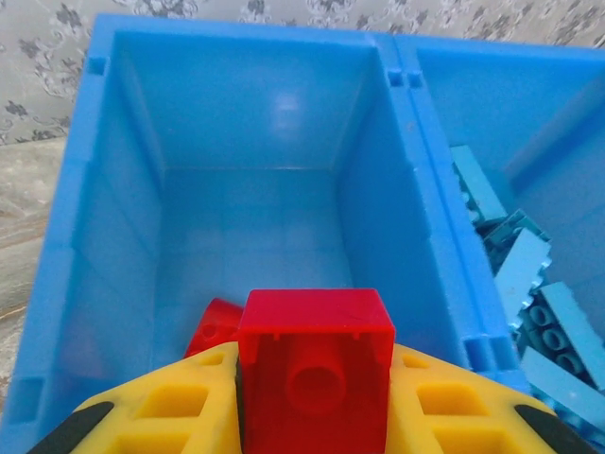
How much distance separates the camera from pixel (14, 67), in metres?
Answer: Estimated at 0.233 metres.
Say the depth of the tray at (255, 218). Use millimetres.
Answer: Looks like 261 millimetres.
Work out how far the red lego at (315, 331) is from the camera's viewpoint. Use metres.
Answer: 0.072 metres, roughly.
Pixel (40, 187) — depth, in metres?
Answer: Somewhere near 0.252 metres.
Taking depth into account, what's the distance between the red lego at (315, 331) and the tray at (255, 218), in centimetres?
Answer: I'd say 19.5 centimetres.
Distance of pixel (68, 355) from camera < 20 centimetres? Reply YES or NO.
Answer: YES
